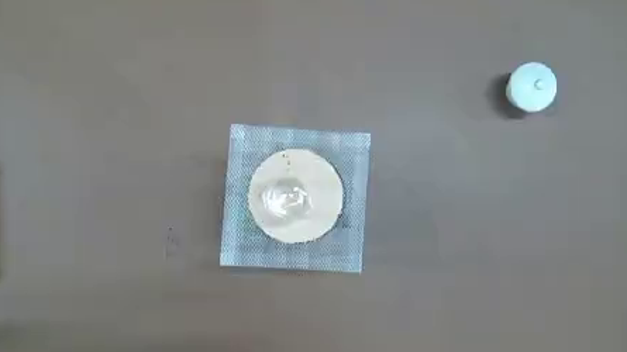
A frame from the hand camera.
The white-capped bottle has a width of 54 millimeters.
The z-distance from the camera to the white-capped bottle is 572 millimeters.
